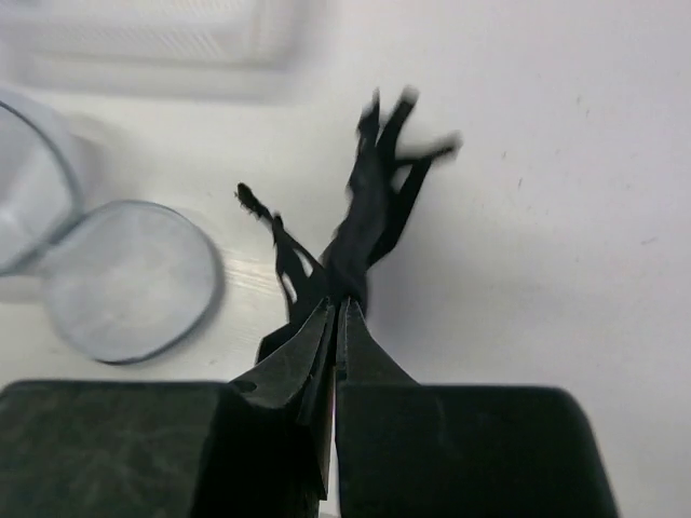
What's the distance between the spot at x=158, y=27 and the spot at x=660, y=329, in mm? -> 581mm
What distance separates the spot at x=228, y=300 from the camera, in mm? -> 436mm
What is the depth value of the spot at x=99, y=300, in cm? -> 43.4cm
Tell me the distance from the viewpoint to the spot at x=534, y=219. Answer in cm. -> 45.7cm
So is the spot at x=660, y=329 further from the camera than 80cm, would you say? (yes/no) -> no
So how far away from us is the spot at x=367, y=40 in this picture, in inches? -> 20.2in
